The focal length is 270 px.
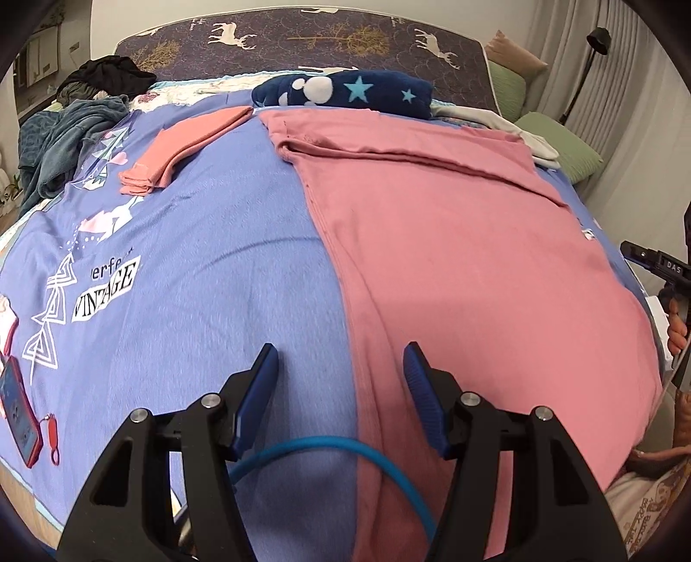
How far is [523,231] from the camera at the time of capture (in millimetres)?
211

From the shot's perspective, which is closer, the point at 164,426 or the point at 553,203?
the point at 164,426

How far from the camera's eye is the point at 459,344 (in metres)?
0.129

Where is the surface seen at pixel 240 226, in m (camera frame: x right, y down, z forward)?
(-0.071, -0.038, 0.174)

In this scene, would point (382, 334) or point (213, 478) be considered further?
point (382, 334)

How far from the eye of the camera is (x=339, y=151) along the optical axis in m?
0.236

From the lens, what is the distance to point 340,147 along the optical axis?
237 millimetres

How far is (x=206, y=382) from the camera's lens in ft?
0.360

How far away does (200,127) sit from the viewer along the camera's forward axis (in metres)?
0.331

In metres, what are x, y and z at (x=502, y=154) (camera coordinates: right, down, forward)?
(0.266, -0.210, 0.351)

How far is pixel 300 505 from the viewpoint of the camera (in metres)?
0.078

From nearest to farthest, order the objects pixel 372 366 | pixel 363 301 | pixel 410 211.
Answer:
1. pixel 372 366
2. pixel 363 301
3. pixel 410 211

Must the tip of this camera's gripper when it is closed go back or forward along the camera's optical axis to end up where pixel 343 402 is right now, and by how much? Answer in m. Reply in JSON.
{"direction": "back", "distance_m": 0.022}

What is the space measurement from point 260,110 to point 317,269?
38.7 cm

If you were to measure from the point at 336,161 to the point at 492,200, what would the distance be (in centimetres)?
16.5

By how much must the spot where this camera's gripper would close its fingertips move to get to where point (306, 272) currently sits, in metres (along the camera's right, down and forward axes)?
(-0.021, -0.040, 0.021)

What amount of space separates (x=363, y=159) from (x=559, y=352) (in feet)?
0.780

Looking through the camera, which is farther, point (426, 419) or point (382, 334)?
point (382, 334)

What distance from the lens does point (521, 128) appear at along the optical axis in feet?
3.347

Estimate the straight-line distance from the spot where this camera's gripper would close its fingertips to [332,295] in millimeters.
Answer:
30

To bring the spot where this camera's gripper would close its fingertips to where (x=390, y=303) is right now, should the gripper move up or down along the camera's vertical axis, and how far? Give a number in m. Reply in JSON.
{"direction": "up", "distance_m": 0.023}

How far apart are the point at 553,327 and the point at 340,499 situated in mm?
171

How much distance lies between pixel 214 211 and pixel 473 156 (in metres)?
0.320

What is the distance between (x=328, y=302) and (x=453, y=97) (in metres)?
1.255

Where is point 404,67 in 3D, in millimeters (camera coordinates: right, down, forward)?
(266, -936, 869)

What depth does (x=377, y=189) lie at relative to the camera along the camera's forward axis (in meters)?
0.210

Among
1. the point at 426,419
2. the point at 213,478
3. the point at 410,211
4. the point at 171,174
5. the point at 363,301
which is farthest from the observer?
the point at 171,174
